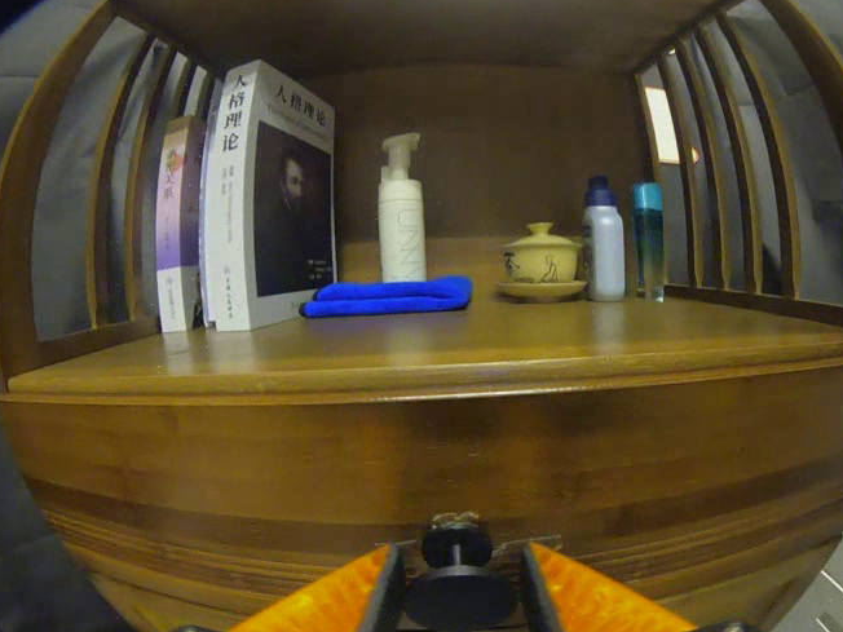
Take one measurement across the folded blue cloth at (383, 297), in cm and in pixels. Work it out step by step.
Real size ≈ 14.1 cm
Opposite edges: (306, 303), (471, 292)
Apparent size = √((471 − 306)² + (303 − 292)²) = 165 px
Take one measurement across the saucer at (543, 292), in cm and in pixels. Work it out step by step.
Real size ≈ 7.7 cm
Opposite edges: (499, 292), (582, 290)
Apparent size = √((582 − 499)² + (292 − 290)²) = 83 px
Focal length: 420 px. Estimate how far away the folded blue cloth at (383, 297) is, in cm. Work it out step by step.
Distance from the camera = focal length × real size ÷ apparent size = 420 × 14.1 ÷ 165 = 35.9 cm
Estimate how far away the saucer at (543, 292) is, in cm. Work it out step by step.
Distance from the camera = focal length × real size ÷ apparent size = 420 × 7.7 ÷ 83 = 39.0 cm
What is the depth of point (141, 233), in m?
0.275
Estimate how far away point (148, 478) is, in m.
0.159
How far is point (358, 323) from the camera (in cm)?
29.0
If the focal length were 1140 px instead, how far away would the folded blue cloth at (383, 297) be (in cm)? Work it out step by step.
Distance from the camera = focal length × real size ÷ apparent size = 1140 × 14.1 ÷ 165 = 97.4 cm
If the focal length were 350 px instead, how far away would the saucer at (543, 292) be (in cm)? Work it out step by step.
Distance from the camera = focal length × real size ÷ apparent size = 350 × 7.7 ÷ 83 = 32.5 cm
